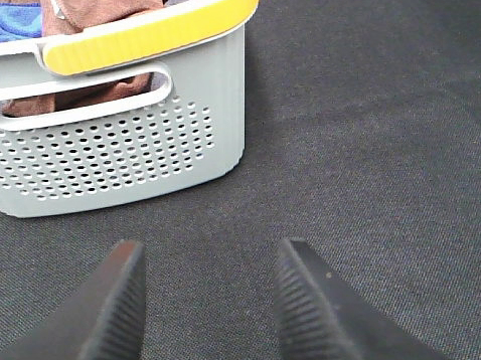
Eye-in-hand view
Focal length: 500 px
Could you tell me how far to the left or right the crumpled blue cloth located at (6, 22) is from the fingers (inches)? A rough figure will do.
Approximately 8 in left.

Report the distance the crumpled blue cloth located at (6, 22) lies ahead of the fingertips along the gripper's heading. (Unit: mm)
I'd say 403 mm.

